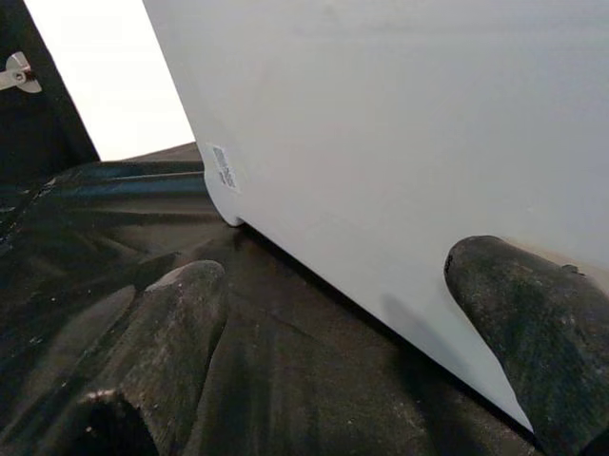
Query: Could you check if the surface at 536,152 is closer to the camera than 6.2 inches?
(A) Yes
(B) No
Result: A
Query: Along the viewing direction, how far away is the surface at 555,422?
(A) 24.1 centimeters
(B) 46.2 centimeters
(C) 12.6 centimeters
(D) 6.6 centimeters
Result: D
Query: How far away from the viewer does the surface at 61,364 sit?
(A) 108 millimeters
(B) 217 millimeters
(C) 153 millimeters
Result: B
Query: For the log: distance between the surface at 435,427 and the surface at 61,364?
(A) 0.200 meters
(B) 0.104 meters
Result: A
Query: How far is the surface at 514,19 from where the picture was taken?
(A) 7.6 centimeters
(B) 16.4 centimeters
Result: A
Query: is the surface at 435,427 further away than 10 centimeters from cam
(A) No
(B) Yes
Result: B
